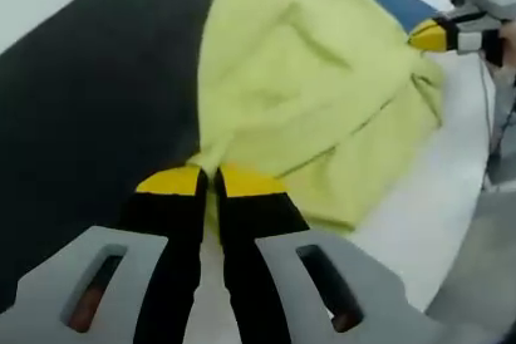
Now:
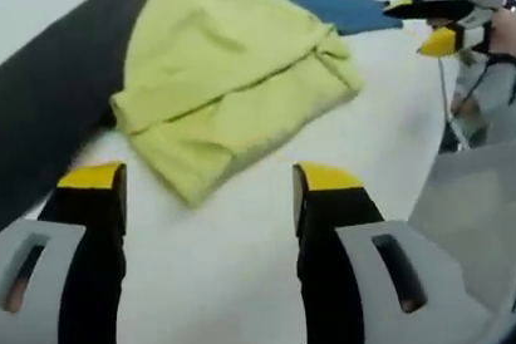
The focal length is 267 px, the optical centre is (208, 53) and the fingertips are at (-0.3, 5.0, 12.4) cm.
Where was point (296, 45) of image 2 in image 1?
[397, 63]
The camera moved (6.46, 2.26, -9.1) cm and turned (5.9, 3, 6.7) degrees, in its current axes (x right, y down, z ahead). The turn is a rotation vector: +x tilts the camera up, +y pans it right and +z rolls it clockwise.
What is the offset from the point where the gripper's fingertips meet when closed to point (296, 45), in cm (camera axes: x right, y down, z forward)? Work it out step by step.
In image 1: (397, 63)
Lens distortion: too large to triangulate
Depth by eye ≈ 31.4 cm
Right of the camera ≈ 10.9 cm
Down from the camera ≈ -0.9 cm
Offset = (right, down, depth) - fingertips = (10.9, -0.9, 31.4) - (-0.3, 5.0, 12.4) = (11.2, -5.9, 19.0) cm
Is that point where the fingertips would close? no
